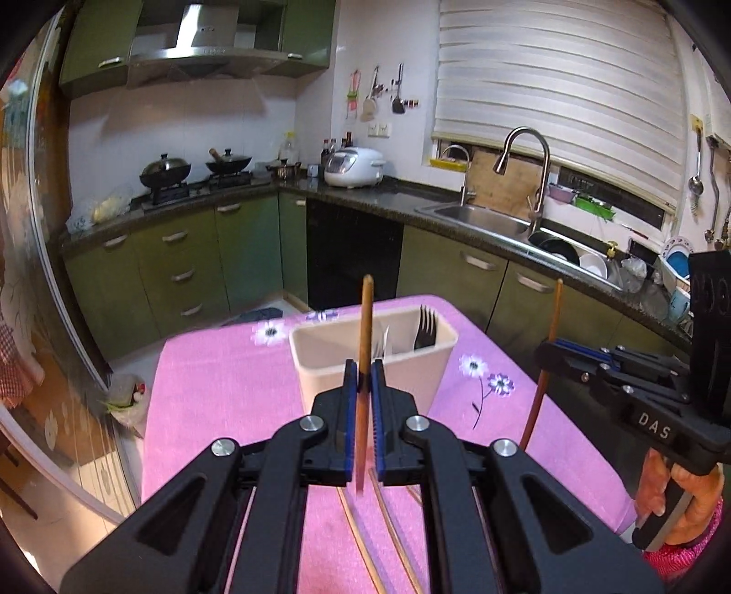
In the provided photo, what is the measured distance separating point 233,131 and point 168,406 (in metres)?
1.965

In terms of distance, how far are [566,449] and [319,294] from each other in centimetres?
143.0

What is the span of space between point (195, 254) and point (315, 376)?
1420 mm

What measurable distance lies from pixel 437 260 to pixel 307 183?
974mm

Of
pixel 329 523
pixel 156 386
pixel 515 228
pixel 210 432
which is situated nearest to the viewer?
pixel 329 523

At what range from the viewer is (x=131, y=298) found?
3.555 feet

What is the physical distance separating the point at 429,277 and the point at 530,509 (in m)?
0.997

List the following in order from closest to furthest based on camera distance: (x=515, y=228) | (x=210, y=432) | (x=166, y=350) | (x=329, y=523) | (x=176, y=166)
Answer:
(x=329, y=523)
(x=210, y=432)
(x=166, y=350)
(x=515, y=228)
(x=176, y=166)

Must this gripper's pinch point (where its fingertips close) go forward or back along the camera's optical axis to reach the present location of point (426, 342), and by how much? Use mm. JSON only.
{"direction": "forward", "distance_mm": 155}

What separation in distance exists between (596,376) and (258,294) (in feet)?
5.981

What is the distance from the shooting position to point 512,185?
1.113 metres

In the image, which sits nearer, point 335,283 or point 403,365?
point 403,365

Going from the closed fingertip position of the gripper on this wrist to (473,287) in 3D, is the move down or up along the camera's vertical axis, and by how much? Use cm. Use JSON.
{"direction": "up", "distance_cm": 7.8}

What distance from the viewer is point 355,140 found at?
1.682m

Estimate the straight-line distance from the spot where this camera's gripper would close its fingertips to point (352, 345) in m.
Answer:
0.146

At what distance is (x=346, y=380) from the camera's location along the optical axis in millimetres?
105

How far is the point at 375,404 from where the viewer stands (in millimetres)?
90

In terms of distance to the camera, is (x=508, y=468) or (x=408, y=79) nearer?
(x=508, y=468)

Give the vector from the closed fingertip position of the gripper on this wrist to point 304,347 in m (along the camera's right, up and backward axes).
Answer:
(-0.053, -0.009, -0.122)

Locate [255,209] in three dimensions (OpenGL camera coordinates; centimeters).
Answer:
(-60.8, 51.4, -146.3)

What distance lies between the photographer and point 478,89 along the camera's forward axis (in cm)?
108.8

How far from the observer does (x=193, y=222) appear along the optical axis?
3.983 ft

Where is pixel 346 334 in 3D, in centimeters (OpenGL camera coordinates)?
(-1.5, -3.3, -26.9)

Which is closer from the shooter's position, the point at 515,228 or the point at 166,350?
the point at 166,350

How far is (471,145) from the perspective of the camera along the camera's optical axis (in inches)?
50.43

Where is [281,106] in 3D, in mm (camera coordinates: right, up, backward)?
(-635, 1514, -1749)

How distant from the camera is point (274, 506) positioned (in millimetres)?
48
